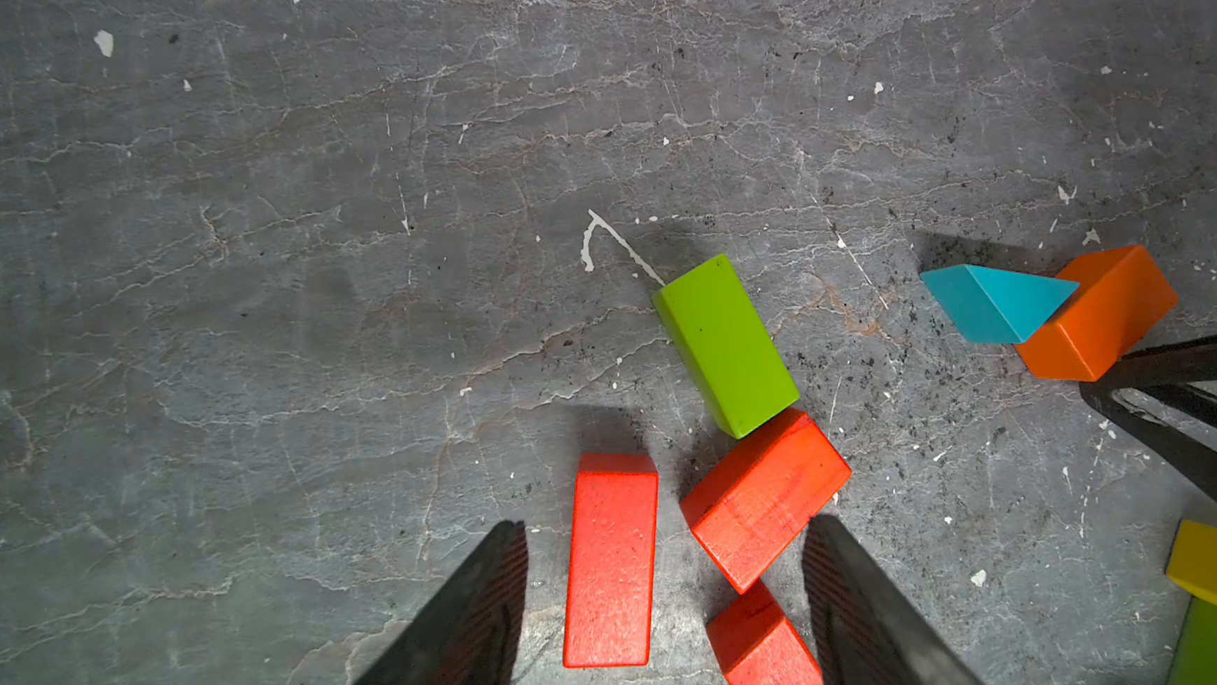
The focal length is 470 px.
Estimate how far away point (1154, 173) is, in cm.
25.2
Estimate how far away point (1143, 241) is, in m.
0.25
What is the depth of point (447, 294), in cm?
19.4
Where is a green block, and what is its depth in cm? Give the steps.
Location: (722, 341)
Edges: (686, 273), (765, 422)
Apparent size = √((765 - 686)² + (422 - 273)²) = 169 px
Actual size ≈ 6.0 cm
Distance = focal length × actual size / apparent size = 470 × 6.0 / 169 = 16.7 cm
